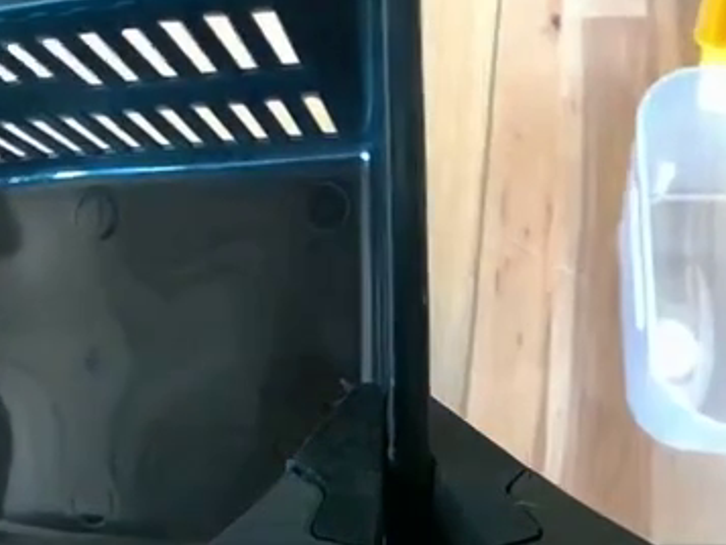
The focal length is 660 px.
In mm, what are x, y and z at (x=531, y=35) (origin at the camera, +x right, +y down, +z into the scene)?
(95, -133, 381)

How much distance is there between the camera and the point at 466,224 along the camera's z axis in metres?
0.340

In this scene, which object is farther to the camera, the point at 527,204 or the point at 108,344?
the point at 527,204

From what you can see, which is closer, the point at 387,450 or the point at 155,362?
the point at 387,450

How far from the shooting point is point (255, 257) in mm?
180

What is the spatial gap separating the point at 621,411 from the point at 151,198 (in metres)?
0.217

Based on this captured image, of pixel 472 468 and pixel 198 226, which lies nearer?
pixel 472 468

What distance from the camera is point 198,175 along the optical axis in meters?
0.188

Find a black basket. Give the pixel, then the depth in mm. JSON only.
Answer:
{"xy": [72, 297], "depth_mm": 190}

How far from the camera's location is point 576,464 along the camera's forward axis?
0.284 meters

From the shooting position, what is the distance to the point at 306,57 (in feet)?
0.454

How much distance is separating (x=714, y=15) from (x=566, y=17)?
0.075 metres

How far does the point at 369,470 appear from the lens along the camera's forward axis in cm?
7.3

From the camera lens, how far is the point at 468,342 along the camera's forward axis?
315 mm

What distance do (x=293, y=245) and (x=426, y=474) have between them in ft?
0.355

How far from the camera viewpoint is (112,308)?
18.7 centimetres

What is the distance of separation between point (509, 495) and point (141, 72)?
0.397 feet

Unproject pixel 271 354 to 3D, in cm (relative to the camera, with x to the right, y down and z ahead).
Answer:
(-2.5, 2.2, 17.5)
